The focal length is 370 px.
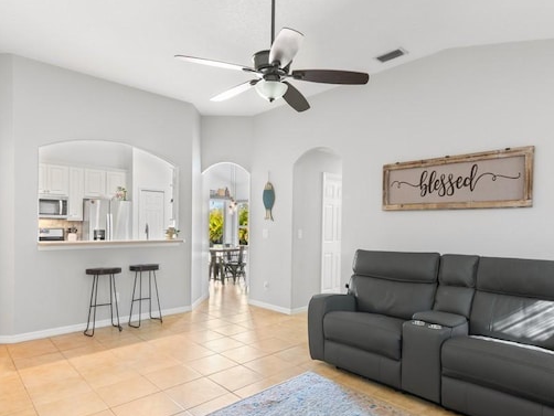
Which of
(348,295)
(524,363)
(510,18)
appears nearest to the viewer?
(524,363)

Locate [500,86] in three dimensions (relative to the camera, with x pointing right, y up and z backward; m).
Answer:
(2.12, 1.15, -3.54)

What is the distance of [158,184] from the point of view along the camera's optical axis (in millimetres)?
6660

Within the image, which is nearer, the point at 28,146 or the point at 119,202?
the point at 28,146

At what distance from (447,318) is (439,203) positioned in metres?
1.39

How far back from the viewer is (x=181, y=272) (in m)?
5.53

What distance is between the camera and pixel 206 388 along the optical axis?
3.01 m

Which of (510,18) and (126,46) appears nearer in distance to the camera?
(510,18)

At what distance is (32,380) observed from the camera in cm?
315

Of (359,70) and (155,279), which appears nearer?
(359,70)

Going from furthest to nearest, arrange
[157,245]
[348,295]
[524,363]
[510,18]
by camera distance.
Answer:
[157,245]
[348,295]
[510,18]
[524,363]

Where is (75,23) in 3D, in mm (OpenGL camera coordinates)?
(-1821, 1661, -3440)

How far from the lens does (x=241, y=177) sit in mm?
11640

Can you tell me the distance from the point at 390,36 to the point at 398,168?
1389 millimetres

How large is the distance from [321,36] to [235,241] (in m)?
8.65

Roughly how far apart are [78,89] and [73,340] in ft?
9.85

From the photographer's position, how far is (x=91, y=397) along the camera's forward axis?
2.86 metres

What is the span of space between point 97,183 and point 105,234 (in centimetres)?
201

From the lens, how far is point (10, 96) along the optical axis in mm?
4160

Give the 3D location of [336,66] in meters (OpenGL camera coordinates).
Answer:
(0.67, 1.58, -4.23)

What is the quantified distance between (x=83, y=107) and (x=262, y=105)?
2.42 meters

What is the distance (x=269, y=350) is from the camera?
13.0 feet

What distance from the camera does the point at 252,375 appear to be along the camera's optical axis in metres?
3.29
